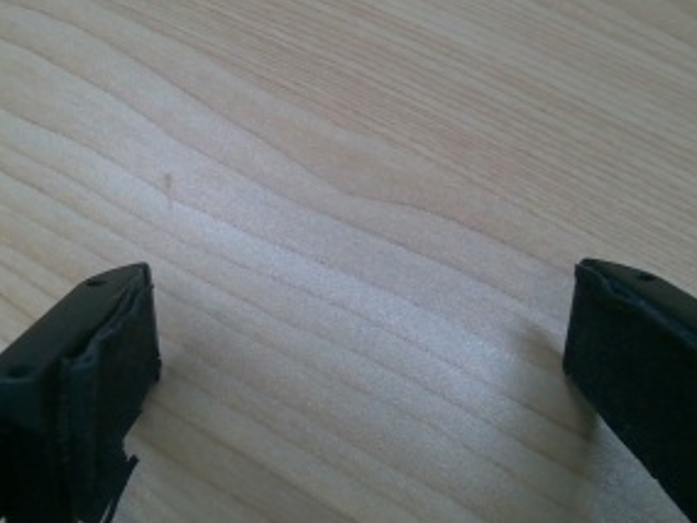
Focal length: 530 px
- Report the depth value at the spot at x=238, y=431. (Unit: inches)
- 3.9 inches from the camera.
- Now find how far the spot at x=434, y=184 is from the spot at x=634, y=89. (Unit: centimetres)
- Estimated: 6.6 centimetres.
